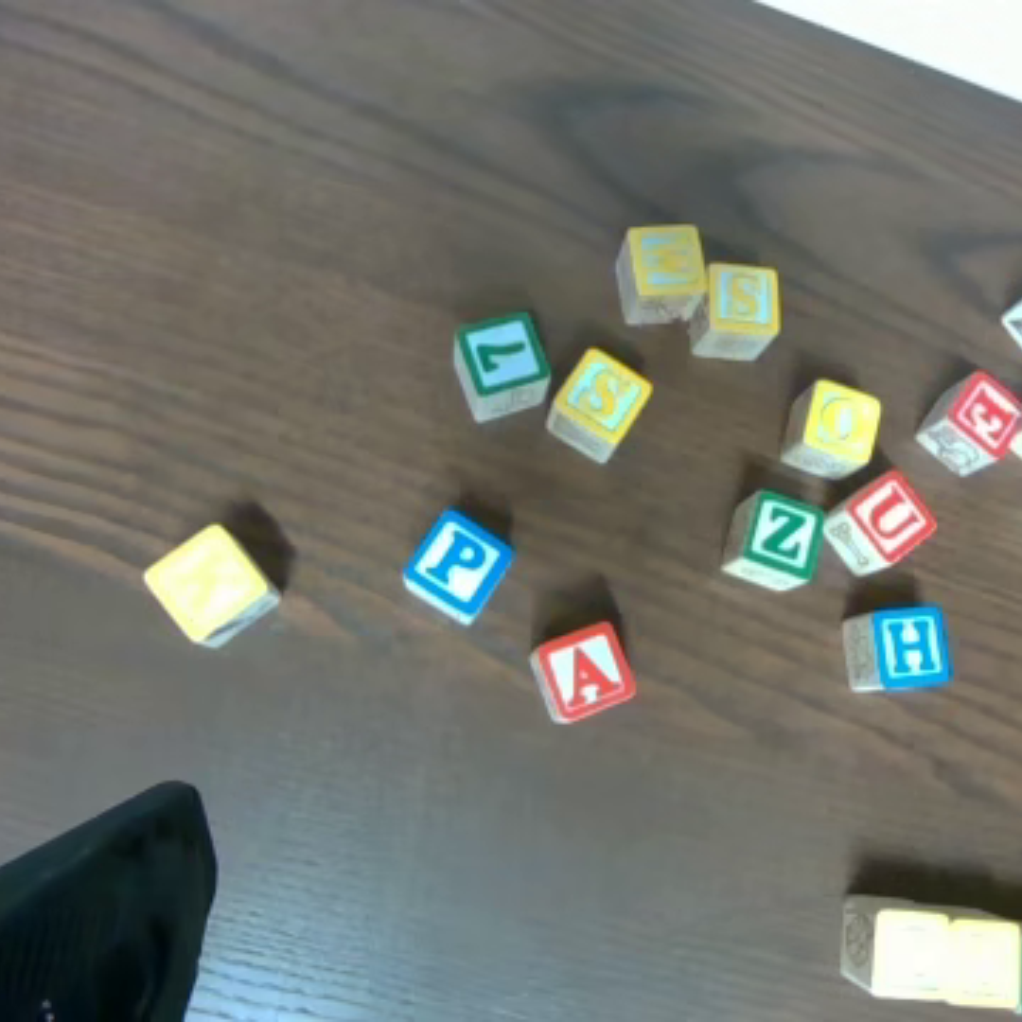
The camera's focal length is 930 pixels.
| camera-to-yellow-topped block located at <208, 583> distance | 31.6cm |
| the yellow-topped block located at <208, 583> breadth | 3.1cm |
